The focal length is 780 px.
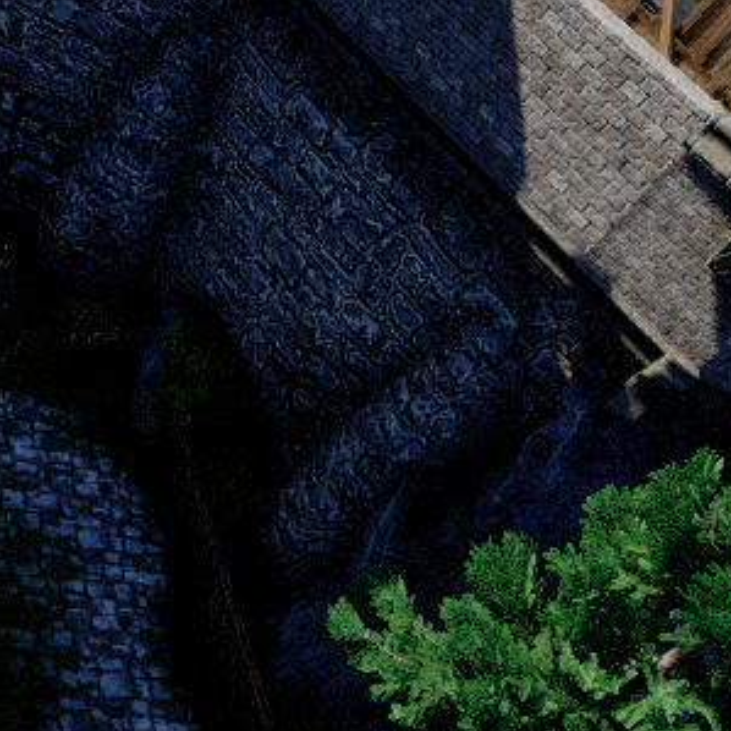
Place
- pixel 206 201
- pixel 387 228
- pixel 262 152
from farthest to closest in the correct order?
pixel 206 201 > pixel 262 152 > pixel 387 228

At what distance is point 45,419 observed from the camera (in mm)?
14486

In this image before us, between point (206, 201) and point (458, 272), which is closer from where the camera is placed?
point (458, 272)

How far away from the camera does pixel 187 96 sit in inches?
607

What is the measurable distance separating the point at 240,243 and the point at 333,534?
621 cm

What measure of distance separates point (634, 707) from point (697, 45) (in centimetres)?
1114

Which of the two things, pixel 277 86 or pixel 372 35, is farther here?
pixel 277 86

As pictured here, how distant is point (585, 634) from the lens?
7371 mm

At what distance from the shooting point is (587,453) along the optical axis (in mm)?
12359

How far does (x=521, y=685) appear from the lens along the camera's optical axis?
759 cm

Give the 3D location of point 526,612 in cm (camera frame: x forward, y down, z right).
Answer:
(876, 277, 179)

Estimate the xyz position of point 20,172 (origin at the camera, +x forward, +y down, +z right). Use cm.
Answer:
(1706, -425, -764)

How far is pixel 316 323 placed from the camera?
15393mm

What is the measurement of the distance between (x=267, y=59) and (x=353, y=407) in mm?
6681

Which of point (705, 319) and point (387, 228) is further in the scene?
point (387, 228)

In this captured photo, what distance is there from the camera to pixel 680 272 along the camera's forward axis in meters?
10.9

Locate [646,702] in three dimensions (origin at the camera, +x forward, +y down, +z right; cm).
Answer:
(706, 304, 251)

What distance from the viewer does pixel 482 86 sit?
11859 millimetres

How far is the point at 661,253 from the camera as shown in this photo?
1099 centimetres

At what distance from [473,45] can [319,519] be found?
8.36 metres

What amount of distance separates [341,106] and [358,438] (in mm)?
5906

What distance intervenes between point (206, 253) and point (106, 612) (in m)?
7.83

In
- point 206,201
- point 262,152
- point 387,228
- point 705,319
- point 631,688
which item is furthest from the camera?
point 206,201
